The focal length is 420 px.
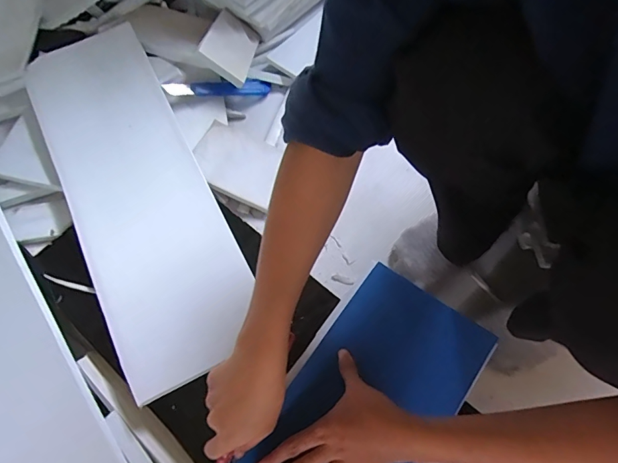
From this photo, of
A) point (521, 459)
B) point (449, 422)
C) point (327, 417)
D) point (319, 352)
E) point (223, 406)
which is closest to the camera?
point (521, 459)

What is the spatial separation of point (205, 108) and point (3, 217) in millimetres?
306

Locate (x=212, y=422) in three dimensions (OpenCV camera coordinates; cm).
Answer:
(-8.5, 16.9, 37.2)

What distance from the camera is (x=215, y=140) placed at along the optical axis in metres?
0.607

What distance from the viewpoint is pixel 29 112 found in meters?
0.618

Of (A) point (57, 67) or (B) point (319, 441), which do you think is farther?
(A) point (57, 67)

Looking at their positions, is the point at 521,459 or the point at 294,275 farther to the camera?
the point at 294,275

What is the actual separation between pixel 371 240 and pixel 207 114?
31.2cm

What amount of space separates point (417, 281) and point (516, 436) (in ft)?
0.879

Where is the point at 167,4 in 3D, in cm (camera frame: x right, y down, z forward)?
(-25.4, -40.8, 75.8)

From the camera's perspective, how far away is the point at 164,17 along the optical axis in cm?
72.3

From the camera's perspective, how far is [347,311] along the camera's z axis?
1.534ft

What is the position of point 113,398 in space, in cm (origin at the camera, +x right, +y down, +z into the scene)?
(-21.5, 18.3, 46.5)

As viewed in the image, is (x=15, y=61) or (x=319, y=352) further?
(x=15, y=61)

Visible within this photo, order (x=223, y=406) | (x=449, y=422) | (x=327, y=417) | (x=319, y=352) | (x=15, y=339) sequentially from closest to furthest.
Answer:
1. (x=449, y=422)
2. (x=223, y=406)
3. (x=327, y=417)
4. (x=319, y=352)
5. (x=15, y=339)

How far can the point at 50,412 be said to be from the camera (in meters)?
0.514

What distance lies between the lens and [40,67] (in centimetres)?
60.3

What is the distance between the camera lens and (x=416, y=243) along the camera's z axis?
552 mm

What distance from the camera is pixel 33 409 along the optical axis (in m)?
0.509

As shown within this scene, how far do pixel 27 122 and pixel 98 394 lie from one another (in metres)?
0.400

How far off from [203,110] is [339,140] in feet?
1.239

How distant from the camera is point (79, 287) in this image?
50.5 centimetres

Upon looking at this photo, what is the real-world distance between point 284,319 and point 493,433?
176mm
